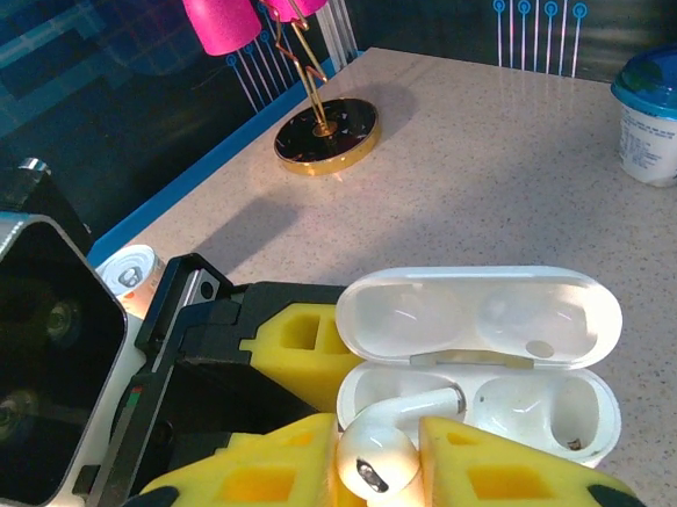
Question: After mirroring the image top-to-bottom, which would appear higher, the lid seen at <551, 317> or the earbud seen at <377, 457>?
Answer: the earbud

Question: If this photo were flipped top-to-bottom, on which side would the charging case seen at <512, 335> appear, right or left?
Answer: right

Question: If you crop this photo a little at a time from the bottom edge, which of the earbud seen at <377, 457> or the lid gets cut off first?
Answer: the earbud

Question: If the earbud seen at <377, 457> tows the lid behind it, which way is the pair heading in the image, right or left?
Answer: left

